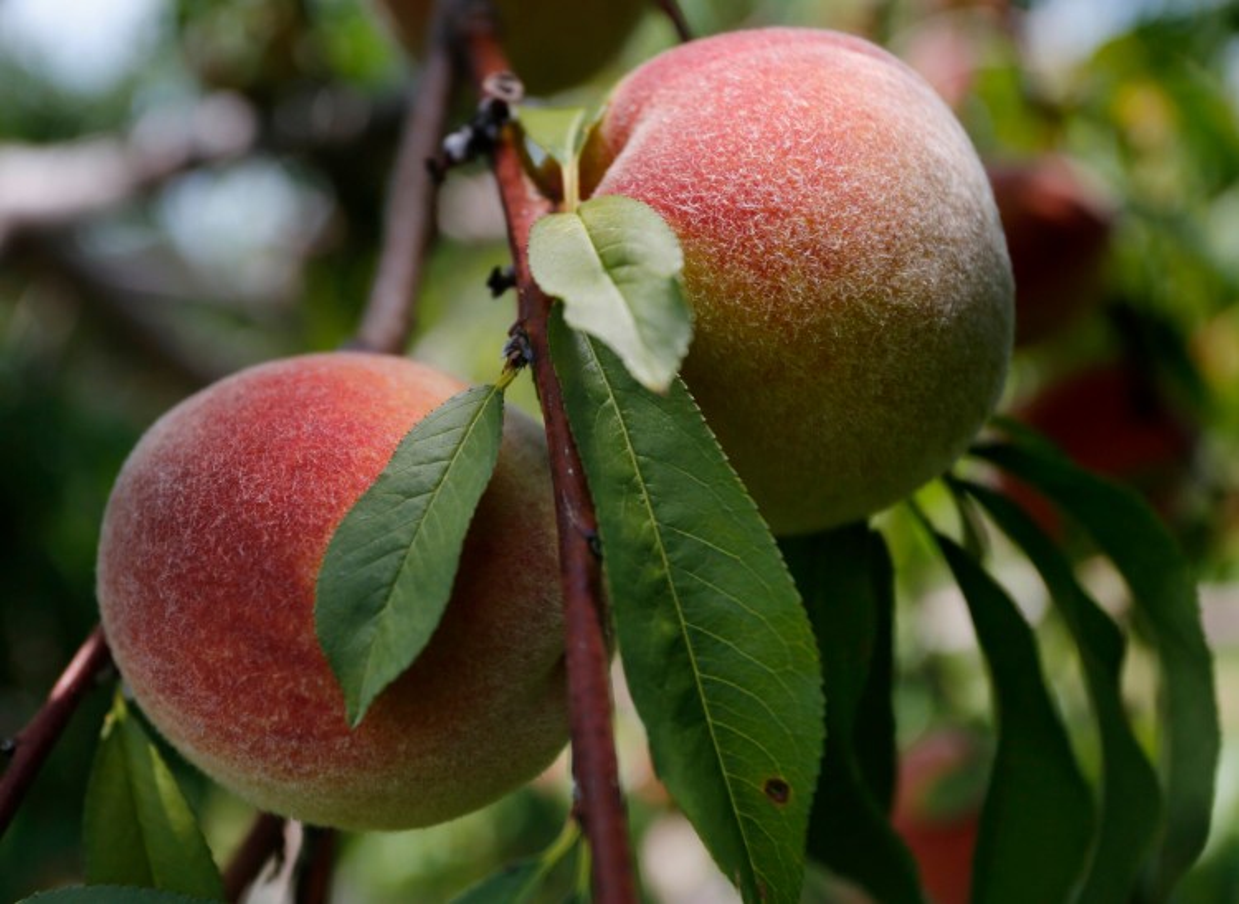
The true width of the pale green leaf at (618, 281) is 18 millimeters.
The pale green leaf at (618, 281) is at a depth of 262 millimeters.
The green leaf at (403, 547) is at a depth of 266 millimeters.
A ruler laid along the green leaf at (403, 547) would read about 49 millimeters.
